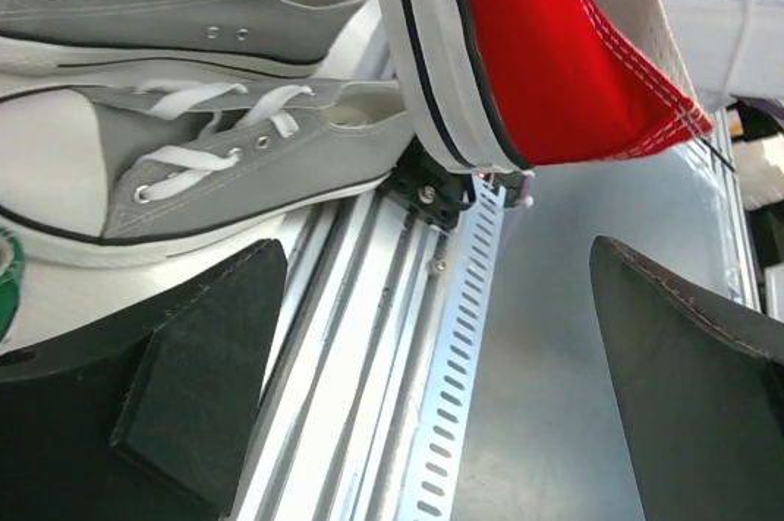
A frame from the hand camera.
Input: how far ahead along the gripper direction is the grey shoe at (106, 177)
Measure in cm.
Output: Approx. 8.0 centimeters
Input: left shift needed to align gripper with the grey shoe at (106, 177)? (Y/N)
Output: Y
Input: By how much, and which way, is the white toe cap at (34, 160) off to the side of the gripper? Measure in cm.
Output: Left 16.7 centimeters
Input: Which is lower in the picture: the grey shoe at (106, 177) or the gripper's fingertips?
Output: The gripper's fingertips
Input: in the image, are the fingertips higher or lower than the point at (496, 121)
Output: Lower
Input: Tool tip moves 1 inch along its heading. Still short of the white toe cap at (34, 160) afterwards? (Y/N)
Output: Y
